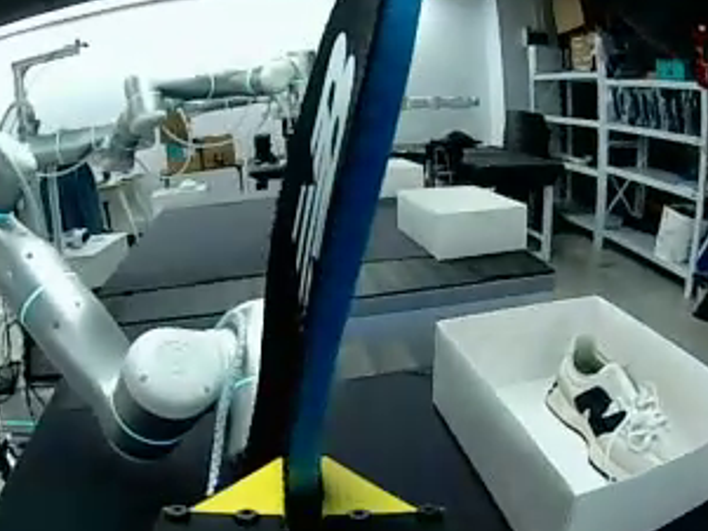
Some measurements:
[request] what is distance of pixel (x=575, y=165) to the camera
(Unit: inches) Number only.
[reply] 161.6
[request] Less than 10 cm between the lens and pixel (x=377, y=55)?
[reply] Yes.
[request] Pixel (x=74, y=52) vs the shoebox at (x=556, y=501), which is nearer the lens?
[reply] shoebox at (x=556, y=501)
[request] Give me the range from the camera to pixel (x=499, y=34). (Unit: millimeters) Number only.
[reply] 4344
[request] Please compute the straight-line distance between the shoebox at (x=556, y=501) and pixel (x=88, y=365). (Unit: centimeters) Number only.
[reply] 51.6
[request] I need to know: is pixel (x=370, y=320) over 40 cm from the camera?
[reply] Yes.
